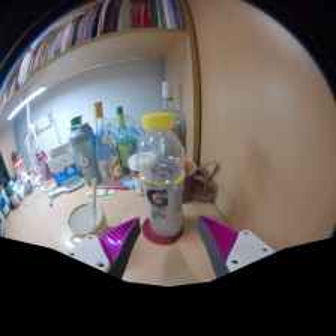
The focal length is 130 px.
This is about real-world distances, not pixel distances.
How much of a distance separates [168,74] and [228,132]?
0.38 metres

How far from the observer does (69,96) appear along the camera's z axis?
1.470 ft

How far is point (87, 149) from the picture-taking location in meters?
0.36

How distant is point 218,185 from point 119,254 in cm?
28.8

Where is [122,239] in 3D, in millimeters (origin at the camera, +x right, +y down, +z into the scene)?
(-40, 62, 96)

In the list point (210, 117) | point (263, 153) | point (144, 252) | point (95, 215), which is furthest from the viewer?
point (210, 117)

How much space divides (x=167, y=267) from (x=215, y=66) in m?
0.43

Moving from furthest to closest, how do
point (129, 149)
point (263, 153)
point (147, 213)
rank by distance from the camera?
point (129, 149) → point (147, 213) → point (263, 153)

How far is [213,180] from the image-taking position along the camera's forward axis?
0.33 meters

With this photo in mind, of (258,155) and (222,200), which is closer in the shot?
(258,155)

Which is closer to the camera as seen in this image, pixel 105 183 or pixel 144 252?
pixel 144 252

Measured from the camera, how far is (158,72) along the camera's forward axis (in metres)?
0.53

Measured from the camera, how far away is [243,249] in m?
0.07

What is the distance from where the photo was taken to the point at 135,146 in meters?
0.45

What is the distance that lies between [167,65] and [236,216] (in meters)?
0.58

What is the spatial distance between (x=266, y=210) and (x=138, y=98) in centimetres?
66.2

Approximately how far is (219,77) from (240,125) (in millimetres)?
115

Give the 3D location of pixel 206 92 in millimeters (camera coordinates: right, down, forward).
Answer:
(92, -184, 274)

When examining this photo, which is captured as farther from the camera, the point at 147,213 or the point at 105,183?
the point at 105,183

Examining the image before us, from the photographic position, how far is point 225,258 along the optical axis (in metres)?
0.06

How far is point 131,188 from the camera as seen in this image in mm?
414

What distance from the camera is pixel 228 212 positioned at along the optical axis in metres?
0.28

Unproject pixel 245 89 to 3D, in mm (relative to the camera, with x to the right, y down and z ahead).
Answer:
(127, -130, 160)
